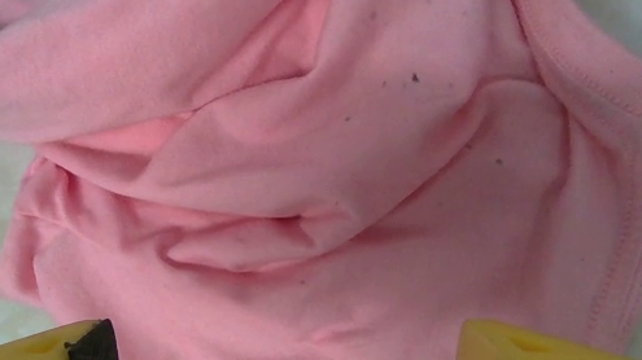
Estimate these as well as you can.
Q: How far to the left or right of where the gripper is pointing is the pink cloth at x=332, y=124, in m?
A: 0.017m right.
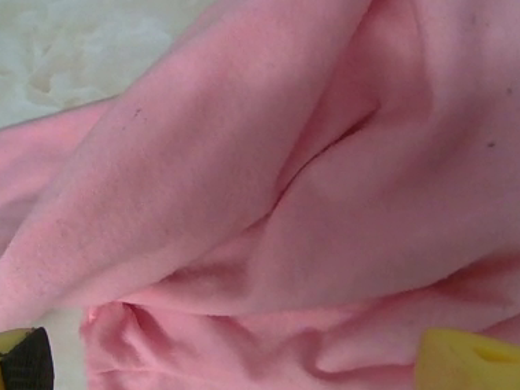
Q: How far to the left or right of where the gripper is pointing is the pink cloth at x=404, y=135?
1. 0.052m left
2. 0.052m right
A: 2
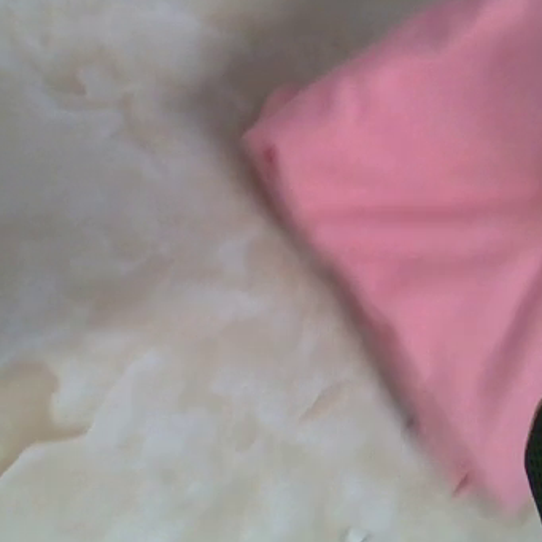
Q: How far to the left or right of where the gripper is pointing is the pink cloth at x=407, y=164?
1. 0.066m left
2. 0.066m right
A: 2
